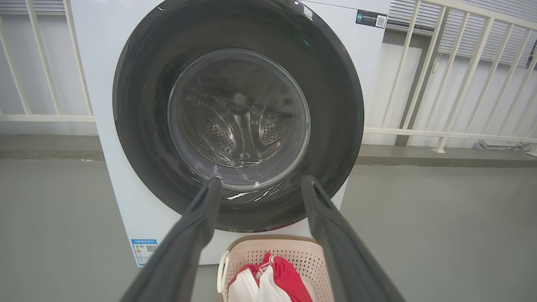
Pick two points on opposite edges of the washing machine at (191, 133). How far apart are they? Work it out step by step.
Real size ~ 54.6 cm
Edges: (98, 133), (362, 133)
Apparent size = 362 - 98 = 264 px
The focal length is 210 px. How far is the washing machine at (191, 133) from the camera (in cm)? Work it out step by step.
Depth = focal length * real size / apparent size = 210 * 54.6 / 264 = 43.4 cm
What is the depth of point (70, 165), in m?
1.138
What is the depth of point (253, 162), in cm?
52.7
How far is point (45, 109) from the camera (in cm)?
114.6
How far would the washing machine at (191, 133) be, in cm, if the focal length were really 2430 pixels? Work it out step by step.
Depth = focal length * real size / apparent size = 2430 * 54.6 / 264 = 502.6 cm
